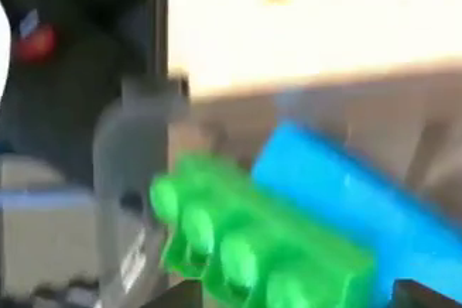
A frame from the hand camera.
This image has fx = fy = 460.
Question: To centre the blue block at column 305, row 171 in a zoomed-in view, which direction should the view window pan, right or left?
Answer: right

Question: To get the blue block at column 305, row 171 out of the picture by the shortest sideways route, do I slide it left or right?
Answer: right

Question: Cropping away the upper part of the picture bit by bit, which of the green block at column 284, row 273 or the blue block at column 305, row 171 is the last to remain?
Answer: the green block

